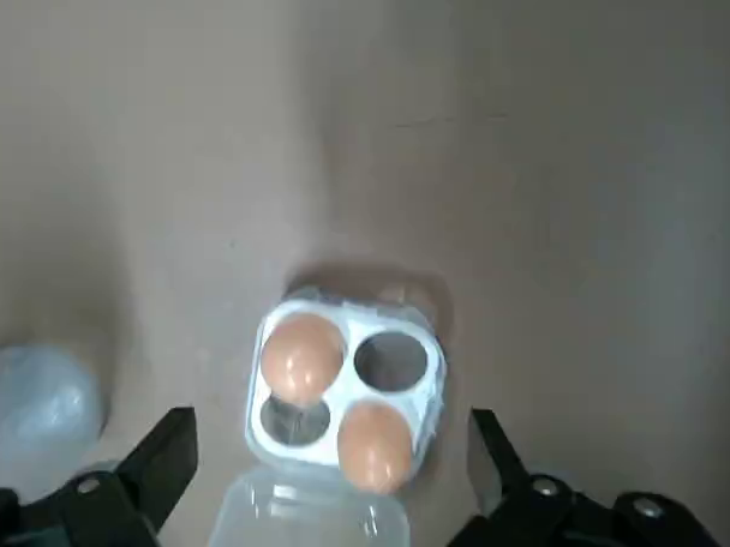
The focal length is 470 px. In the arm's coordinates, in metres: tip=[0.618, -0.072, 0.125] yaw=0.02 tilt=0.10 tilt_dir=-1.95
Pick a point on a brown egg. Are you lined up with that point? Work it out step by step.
Brown egg: pixel (375, 433)
Going straight down, the gripper lands at: (355, 316)
Offset right in the picture ≈ 0.011 m
Offset up in the picture ≈ -0.063 m
Picture right, in the arm's axes = (cos(yaw), sin(yaw)) = (cos(0.02), sin(0.02)) = (1.000, 0.020)
Picture up, in the arm's axes = (-sin(yaw), cos(yaw)) = (-0.020, 1.000)
Move = offset right * picture right + offset up * picture up = 0.011 * (1.000, 0.020) + (-0.063) * (-0.020, 1.000) = (0.012, -0.063) m
New position = tip + move = (0.618, -0.072) + (0.012, -0.063) = (0.630, -0.135) m
Distance to move = sqrt(0.012^2 + (-0.063)^2) = 0.064 m
Lined up (within 0.02 m)? 0.064 >= 0.02, so no
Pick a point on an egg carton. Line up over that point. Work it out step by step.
Egg carton: pixel (289, 438)
Going straight down, the gripper lands at: (355, 316)
Offset right in the picture ≈ -0.042 m
Offset up in the picture ≈ -0.078 m
Picture right, in the arm's axes = (cos(yaw), sin(yaw)) = (cos(0.02), sin(0.02)) = (1.000, 0.020)
Picture up, in the arm's axes = (-sin(yaw), cos(yaw)) = (-0.020, 1.000)
Move = offset right * picture right + offset up * picture up = -0.042 * (1.000, 0.020) + (-0.078) * (-0.020, 1.000) = (-0.040, -0.079) m
New position = tip + move = (0.618, -0.072) + (-0.040, -0.079) = (0.578, -0.151) m
Distance to move = sqrt((-0.040)^2 + (-0.079)^2) = 0.089 m
Lined up to begin with (within 0.02 m)? 0.089 >= 0.02, so no
